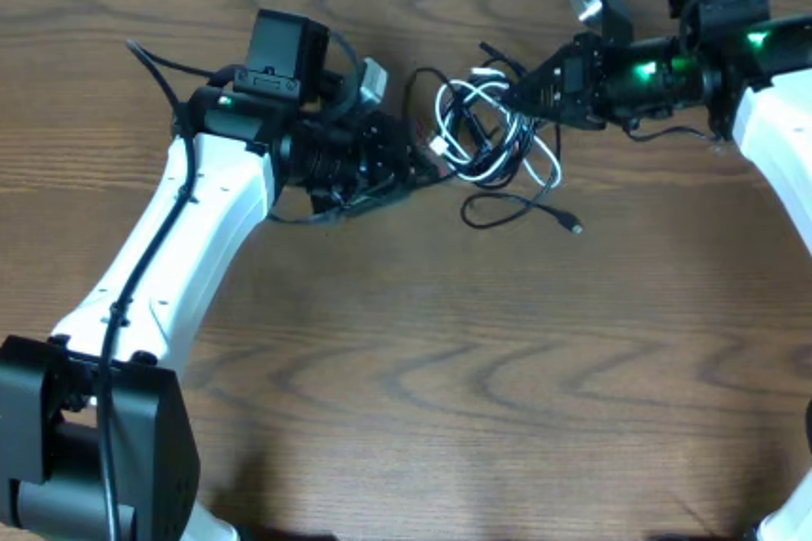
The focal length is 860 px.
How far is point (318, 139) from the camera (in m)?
0.679
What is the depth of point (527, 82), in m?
0.747
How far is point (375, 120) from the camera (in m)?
0.718
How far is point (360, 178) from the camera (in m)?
0.714
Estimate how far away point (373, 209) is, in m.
0.783
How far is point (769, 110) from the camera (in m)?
0.535
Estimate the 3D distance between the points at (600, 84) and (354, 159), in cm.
20.5
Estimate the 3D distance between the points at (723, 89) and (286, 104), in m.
0.292
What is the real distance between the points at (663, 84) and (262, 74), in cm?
30.6
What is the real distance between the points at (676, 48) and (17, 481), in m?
0.530
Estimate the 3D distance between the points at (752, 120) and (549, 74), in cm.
22.0
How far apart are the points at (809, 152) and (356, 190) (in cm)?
35.2
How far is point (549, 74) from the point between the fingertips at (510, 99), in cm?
4.6
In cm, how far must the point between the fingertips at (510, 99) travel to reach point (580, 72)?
8.1
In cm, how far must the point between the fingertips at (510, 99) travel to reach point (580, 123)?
8.5
